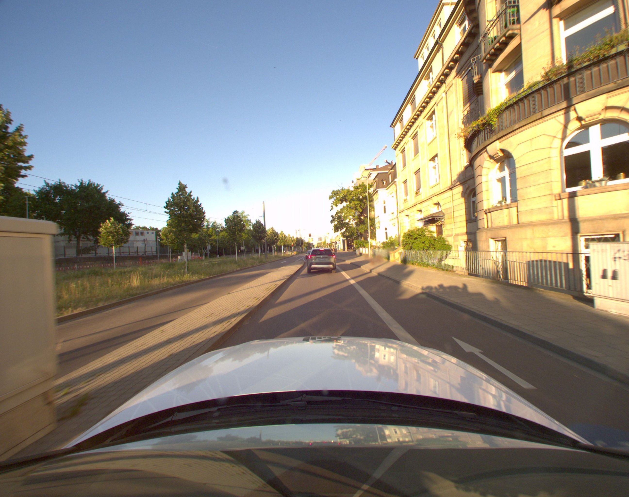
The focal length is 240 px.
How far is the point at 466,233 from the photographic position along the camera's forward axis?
51.6ft

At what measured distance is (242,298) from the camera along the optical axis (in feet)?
23.7

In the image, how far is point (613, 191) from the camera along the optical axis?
6.57 metres

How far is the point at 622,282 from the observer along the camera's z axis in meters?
4.33

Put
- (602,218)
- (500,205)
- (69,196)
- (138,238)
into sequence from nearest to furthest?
(602,218) → (500,205) → (69,196) → (138,238)

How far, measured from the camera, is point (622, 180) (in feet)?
22.1

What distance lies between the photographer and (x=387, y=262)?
20.7 metres

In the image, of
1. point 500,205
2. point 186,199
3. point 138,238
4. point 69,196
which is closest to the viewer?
point 500,205

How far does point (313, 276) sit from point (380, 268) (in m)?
5.17

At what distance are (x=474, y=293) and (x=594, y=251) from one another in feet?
8.95

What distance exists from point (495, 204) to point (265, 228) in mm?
30857

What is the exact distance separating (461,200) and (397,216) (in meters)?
13.4

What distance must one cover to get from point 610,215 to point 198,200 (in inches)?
758

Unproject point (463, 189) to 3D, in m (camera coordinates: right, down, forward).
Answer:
(9.73, -3.84, 15.84)

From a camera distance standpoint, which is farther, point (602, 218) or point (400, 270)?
point (400, 270)

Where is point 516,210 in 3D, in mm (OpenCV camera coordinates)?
(7347, -1343, 8735)

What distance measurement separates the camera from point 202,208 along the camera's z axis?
1615 cm

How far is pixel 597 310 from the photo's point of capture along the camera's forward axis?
4672 mm

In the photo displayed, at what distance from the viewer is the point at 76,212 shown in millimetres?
42124

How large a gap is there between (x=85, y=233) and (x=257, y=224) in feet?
121

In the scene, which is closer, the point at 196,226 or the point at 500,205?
the point at 500,205

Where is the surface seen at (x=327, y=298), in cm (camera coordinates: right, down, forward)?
(26, 159, 743)

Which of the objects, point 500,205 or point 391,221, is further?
point 391,221
